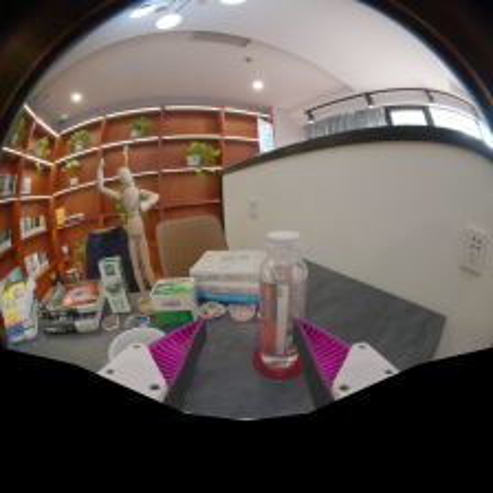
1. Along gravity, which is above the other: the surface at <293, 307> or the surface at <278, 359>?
surface at <293, 307>
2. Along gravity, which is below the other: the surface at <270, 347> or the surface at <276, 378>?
surface at <276, 378>
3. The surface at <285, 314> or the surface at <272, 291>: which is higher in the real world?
surface at <272, 291>
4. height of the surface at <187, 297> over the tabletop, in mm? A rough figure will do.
62
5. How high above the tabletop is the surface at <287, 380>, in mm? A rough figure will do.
0
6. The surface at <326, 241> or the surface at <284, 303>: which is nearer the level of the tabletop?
surface at <326, 241>
